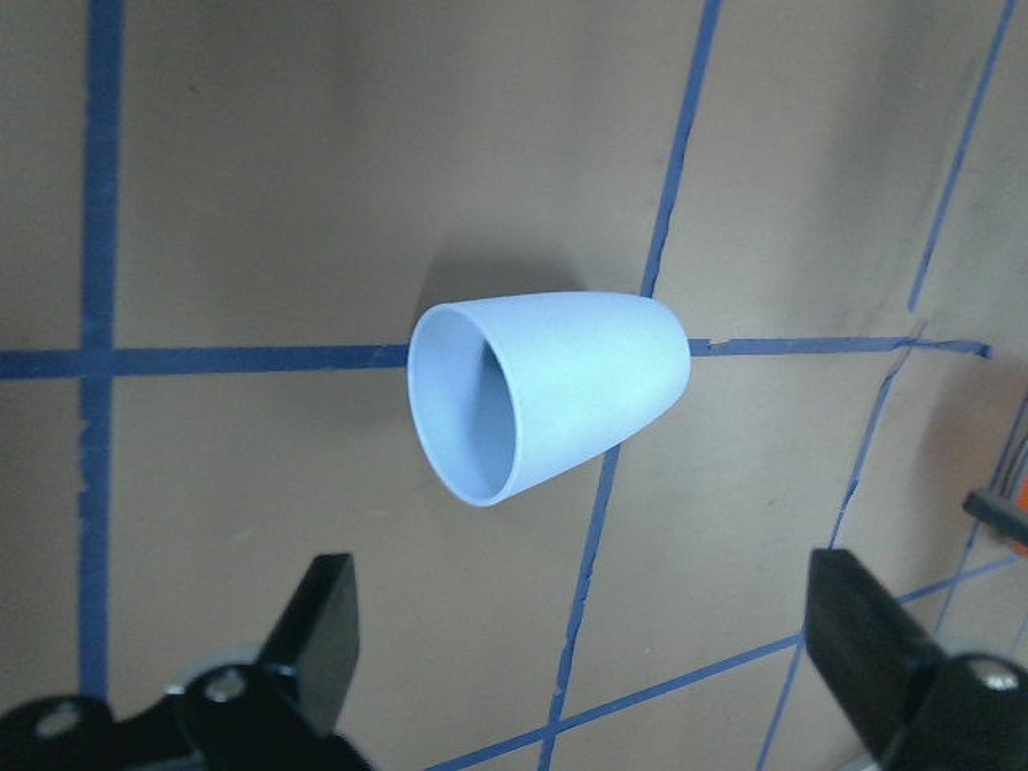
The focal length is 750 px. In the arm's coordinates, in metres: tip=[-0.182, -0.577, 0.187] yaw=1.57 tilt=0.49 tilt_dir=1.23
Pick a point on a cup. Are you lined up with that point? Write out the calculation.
Cup: at (526, 384)
Spot straight below the gripper: (361, 335)
Error right in the picture ≈ 0.043 m
Error up in the picture ≈ -0.006 m
Picture right, in the arm's axes = (cos(yaw), sin(yaw)) = (cos(1.57), sin(1.57)) = (0.001, 1.000)
Picture up, in the arm's axes = (-sin(yaw), cos(yaw)) = (-1.000, 0.001)
Move = error right × picture right + error up × picture up = 0.043 × (0.001, 1.000) + (-0.006) × (-1.000, 0.001) = (0.006, 0.043) m
Goal = tip + move = (-0.182, -0.577) + (0.006, 0.043) = (-0.176, -0.534) m
Distance to move = √(0.006² + 0.043²) = 0.043 m
Lined up (within 0.02 m)? 0.043 ≥ 0.02, so no
